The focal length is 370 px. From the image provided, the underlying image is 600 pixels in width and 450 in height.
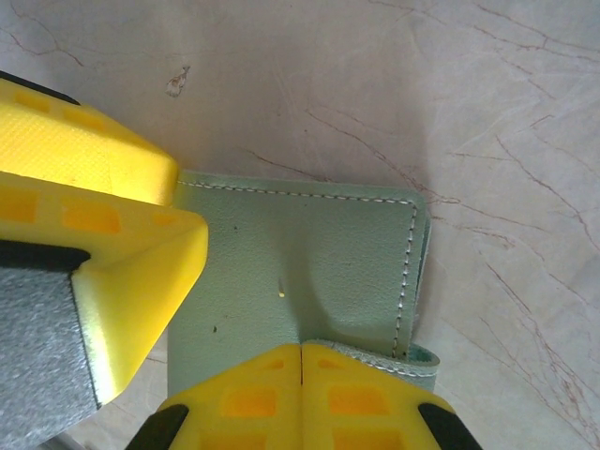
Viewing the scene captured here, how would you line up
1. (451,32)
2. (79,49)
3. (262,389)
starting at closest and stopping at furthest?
(262,389) < (451,32) < (79,49)

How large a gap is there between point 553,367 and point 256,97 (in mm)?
113

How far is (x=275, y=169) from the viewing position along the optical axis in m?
0.112

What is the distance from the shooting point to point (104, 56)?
12.2 centimetres

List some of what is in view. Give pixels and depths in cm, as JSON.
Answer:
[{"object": "strap", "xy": [417, 359], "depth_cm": 10.1}]

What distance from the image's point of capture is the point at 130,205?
0.076 metres

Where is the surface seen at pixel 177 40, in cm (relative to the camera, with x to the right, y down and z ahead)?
(-3.7, -5.7, 11.3)

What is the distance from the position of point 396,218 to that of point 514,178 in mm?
32

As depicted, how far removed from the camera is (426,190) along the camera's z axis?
10.1 cm

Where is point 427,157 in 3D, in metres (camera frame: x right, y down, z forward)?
(0.036, -0.019, 0.099)

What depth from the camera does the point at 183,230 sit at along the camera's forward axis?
3.08 inches

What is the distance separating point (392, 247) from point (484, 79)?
0.157 feet

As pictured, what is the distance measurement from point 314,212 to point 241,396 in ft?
0.161

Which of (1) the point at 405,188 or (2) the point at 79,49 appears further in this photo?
(2) the point at 79,49

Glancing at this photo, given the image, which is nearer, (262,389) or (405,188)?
(262,389)

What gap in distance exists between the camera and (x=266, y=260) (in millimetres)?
106

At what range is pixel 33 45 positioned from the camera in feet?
0.425

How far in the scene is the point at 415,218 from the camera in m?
0.093
